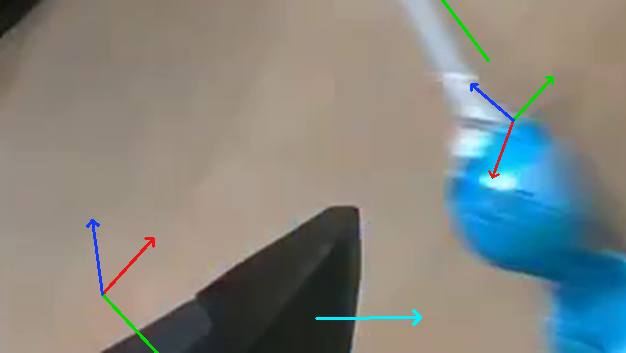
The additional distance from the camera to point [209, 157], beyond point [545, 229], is 4 cm.
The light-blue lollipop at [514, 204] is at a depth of 11 cm.
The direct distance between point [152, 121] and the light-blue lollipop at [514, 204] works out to 8 cm.
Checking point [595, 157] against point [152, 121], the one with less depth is point [595, 157].
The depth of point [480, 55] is 13 cm.
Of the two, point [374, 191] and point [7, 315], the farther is point [7, 315].
